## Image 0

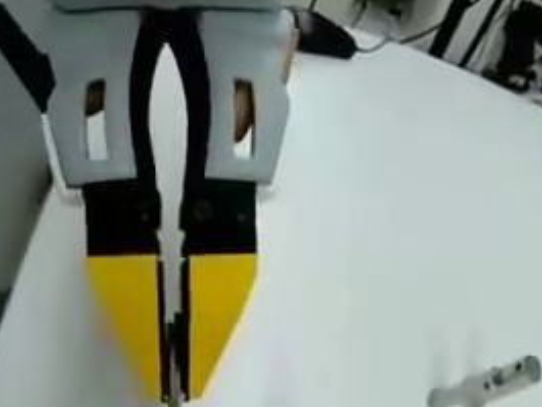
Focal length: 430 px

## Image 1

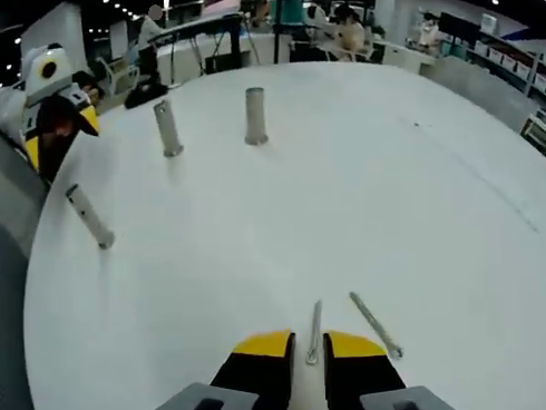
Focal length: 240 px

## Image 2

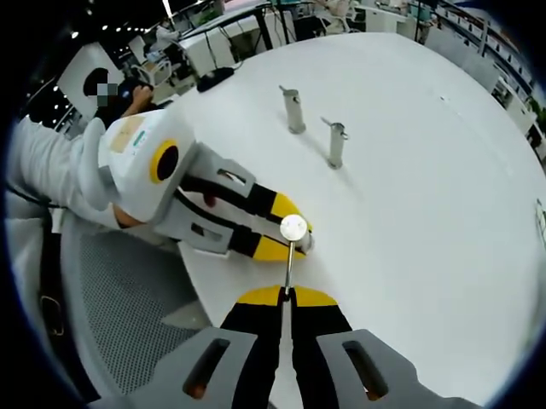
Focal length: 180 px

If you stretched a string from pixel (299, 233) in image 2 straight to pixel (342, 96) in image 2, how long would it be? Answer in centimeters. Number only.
26.6

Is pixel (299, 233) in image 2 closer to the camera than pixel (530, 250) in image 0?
Yes.

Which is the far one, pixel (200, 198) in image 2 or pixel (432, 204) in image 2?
pixel (200, 198) in image 2

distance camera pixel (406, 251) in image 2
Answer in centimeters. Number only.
15.3

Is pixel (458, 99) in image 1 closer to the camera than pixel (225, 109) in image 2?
No.

